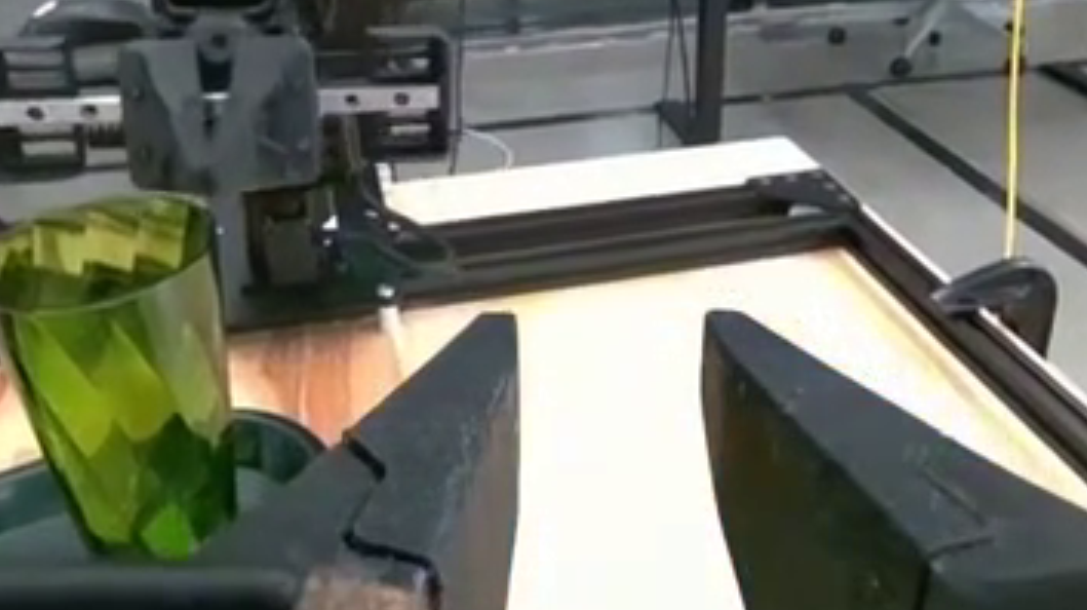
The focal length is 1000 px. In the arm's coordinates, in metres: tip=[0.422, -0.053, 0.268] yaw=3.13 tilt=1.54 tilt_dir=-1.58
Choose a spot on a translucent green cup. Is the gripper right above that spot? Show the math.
Translucent green cup: pixel (66, 318)
Going straight down, the gripper lands: below the image
Error right in the image ≈ -0.175 m
Error up in the image ≈ 0.211 m
Image right, in the arm's axes = (cos(yaw), sin(yaw)) = (cos(3.13), sin(3.13)) = (-1.000, 0.012)
Image up, in the arm's axes = (-sin(yaw), cos(yaw)) = (-0.012, -1.000)
Move = error right * image right + error up * image up = -0.175 * (-1.000, 0.012) + 0.211 * (-0.012, -1.000) = (0.172, -0.213) m
Goal = tip + move = (0.422, -0.053) + (0.172, -0.213) = (0.594, -0.266) m
Length of the move = sqrt(0.172^2 + (-0.213)^2) = 0.274 m
Lined up (within 0.02 m)? 0.274 >= 0.02, so no
